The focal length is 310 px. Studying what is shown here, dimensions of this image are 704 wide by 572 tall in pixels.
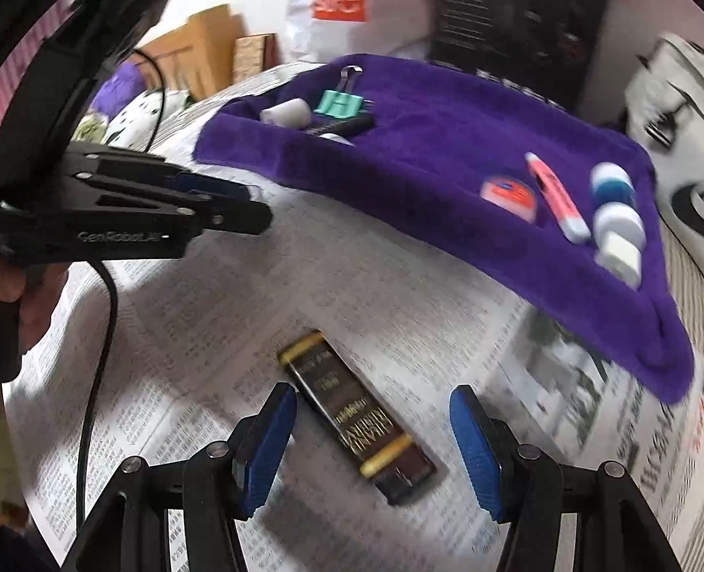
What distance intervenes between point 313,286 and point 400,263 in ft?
0.15

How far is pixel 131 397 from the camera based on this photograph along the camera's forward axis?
0.12 meters

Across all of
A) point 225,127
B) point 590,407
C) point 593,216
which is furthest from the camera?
point 225,127

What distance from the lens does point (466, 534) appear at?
8.3 centimetres

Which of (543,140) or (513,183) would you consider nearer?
(513,183)

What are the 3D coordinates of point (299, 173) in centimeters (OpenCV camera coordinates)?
(-3.5, -7.4, 19.1)

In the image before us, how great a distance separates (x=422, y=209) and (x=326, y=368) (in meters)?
0.09

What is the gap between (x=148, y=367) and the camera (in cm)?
12.8

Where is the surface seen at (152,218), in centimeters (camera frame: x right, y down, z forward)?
(-7.2, -2.6, 9.4)

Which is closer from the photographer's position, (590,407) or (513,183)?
(590,407)

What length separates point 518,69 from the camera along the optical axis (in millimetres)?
272

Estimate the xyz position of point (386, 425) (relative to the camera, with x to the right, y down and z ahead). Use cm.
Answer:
(1.2, 5.1, 10.5)

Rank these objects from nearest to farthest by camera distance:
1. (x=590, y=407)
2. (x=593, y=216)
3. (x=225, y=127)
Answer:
(x=590, y=407) → (x=593, y=216) → (x=225, y=127)

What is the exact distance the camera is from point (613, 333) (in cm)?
11.0

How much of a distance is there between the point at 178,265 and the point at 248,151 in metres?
0.10

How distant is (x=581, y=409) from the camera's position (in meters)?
0.11

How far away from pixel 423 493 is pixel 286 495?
53 millimetres

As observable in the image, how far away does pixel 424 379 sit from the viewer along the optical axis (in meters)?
0.12

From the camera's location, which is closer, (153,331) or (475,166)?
(153,331)

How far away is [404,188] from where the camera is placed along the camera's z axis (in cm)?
15.2

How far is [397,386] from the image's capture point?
12.4cm

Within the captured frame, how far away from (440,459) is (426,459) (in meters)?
0.01

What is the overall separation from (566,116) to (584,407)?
26.1 centimetres
